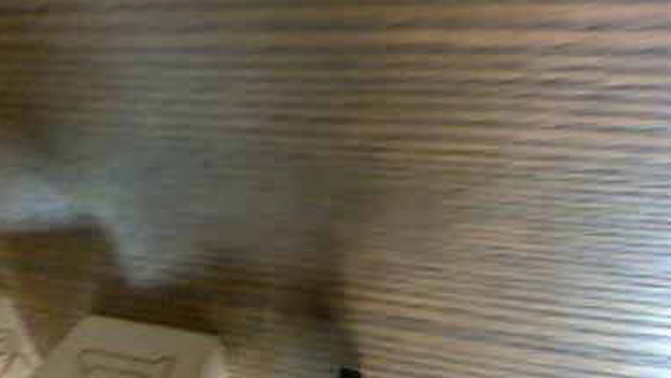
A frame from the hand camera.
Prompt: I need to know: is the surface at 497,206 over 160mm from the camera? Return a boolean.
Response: false

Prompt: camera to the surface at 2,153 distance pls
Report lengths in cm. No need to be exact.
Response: 10cm

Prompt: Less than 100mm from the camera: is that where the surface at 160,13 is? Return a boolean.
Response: true

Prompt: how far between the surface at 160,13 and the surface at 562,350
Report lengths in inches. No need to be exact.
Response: 3in

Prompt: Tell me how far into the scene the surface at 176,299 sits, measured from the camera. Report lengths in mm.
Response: 104mm

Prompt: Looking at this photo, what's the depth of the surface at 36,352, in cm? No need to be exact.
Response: 12cm

